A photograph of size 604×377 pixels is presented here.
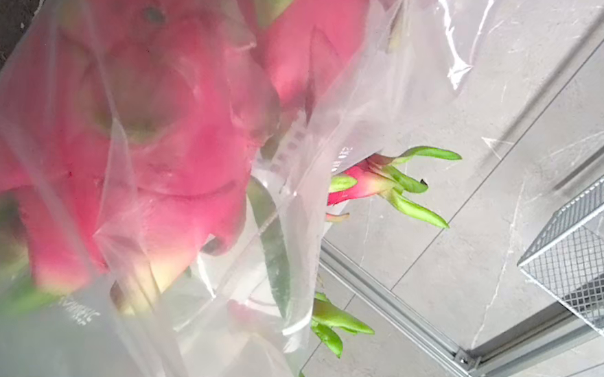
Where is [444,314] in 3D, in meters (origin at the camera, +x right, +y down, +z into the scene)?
(0.242, 0.212, 0.946)

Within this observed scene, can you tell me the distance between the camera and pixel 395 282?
976mm

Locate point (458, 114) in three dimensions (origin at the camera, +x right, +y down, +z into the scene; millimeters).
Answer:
(186, -91, 644)

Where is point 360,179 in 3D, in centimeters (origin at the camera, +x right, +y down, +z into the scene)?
(5.4, -1.1, 50.6)

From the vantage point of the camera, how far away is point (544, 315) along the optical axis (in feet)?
2.59

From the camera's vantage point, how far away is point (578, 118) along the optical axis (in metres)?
0.57

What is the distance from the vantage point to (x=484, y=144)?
25.69 inches

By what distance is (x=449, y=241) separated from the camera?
80.7 cm

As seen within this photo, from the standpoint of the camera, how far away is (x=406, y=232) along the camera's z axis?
0.86m

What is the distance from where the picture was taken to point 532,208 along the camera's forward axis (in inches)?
26.64

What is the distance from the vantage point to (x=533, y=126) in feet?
1.97

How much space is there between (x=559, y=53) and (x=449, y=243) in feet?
1.15

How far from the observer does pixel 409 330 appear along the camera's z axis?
997mm
